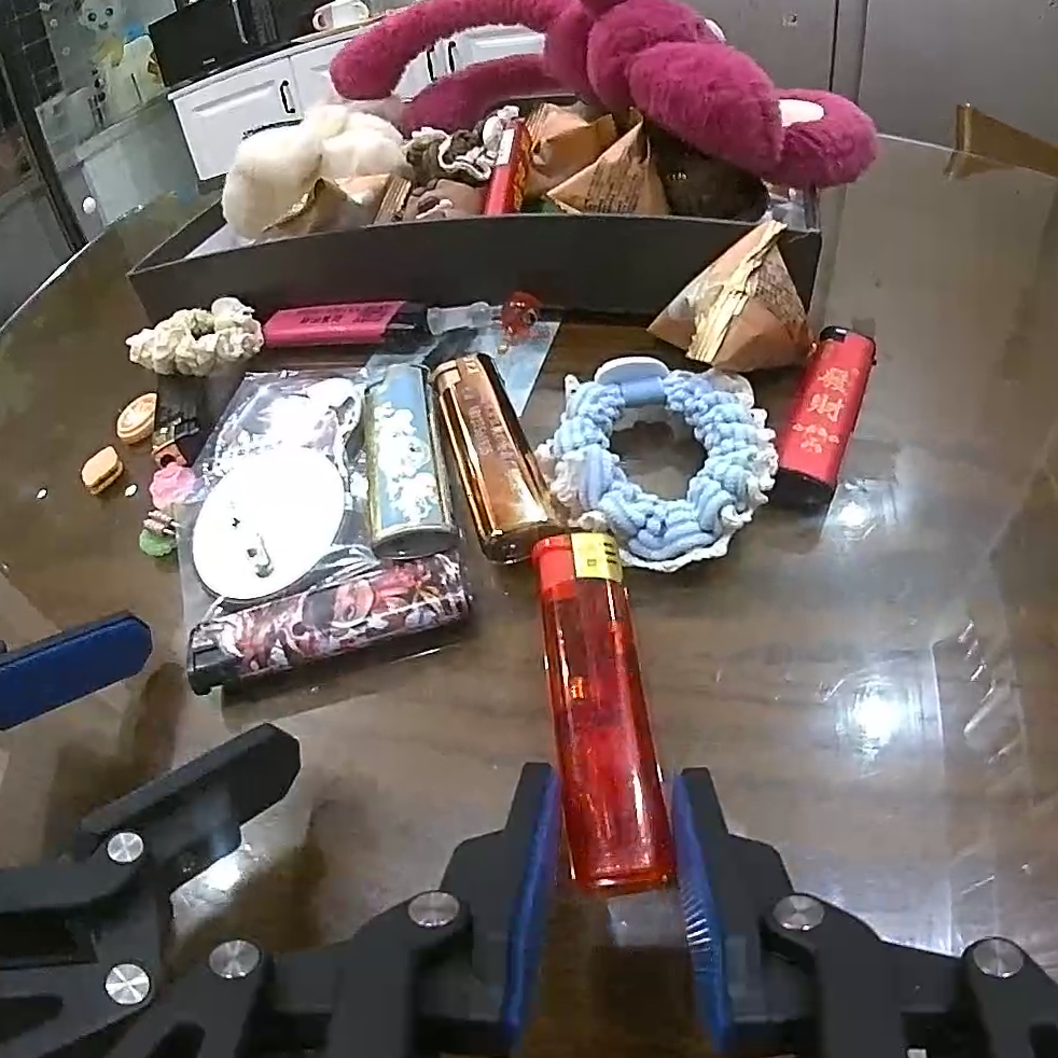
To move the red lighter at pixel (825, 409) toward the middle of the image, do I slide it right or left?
left
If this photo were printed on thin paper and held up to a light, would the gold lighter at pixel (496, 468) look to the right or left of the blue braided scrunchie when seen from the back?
right
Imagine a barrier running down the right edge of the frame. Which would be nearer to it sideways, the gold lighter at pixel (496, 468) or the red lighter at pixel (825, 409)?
the red lighter
